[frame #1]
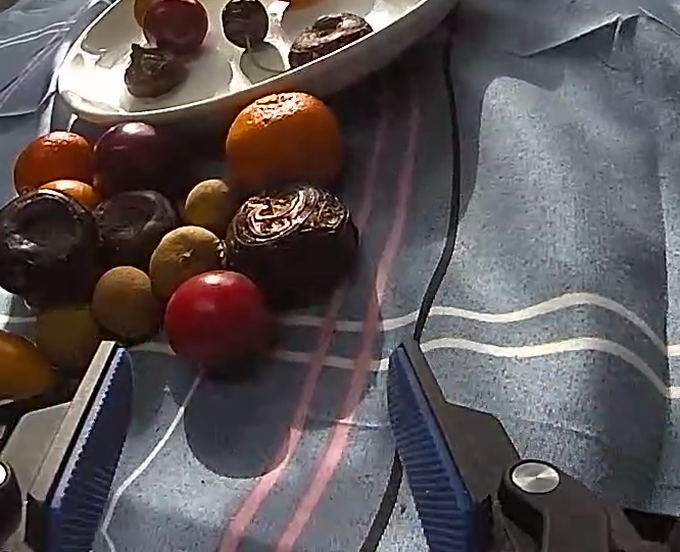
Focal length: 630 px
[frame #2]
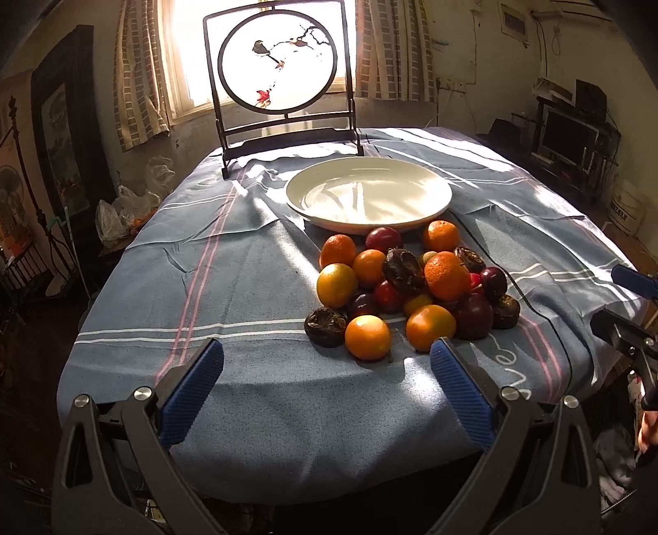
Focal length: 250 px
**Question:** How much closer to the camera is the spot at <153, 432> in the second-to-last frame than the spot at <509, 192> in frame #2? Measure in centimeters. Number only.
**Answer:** 22.2

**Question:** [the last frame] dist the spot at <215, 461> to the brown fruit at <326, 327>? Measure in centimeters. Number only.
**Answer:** 13.6

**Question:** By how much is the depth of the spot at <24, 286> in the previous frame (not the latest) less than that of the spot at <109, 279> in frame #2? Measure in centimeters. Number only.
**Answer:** 8.3

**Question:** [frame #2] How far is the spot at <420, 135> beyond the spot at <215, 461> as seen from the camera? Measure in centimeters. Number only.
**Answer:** 62.2

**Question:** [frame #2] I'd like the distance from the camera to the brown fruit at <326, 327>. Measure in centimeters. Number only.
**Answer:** 19.8

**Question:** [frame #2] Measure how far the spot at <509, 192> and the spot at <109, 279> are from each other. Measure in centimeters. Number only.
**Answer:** 74.1

